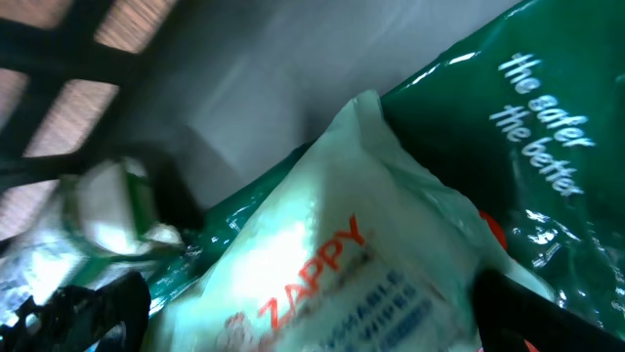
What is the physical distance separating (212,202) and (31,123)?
50 mm

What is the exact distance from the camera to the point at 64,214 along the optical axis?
0.082m

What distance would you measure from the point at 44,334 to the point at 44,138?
4.7 centimetres

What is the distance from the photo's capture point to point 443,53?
0.083 metres

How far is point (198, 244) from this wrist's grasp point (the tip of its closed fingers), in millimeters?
40

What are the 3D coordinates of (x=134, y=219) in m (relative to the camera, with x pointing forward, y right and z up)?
(0.086, -0.049, -0.012)

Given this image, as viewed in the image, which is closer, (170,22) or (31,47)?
(31,47)

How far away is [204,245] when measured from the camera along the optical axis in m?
0.106

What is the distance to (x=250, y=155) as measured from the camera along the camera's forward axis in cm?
9.9

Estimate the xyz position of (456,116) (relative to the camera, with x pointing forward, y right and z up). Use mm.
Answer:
(86, 39, 16)

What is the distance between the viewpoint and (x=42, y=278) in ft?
0.271

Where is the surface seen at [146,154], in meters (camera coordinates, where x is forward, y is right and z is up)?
(0.101, -0.053, 0.007)

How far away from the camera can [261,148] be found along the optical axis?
9.8 centimetres

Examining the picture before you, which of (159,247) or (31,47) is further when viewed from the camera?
(159,247)

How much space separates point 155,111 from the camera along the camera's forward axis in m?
0.096

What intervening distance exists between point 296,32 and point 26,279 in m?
0.098

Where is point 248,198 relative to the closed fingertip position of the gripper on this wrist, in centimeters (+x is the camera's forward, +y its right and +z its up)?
(0.6, -2.0, 2.7)

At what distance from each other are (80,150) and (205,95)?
0.040 m

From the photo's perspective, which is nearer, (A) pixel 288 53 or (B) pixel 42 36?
(B) pixel 42 36

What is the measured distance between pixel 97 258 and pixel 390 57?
0.312ft

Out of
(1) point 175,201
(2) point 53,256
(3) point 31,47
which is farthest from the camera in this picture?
(1) point 175,201

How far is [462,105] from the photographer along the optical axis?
0.084m

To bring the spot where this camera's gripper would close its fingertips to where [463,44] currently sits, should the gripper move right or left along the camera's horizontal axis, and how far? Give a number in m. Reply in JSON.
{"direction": "right", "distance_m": 0.040}

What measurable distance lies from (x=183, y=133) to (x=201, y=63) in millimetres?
23

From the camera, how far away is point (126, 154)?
0.330 feet

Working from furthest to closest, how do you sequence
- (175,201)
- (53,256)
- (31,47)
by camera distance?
(175,201)
(53,256)
(31,47)
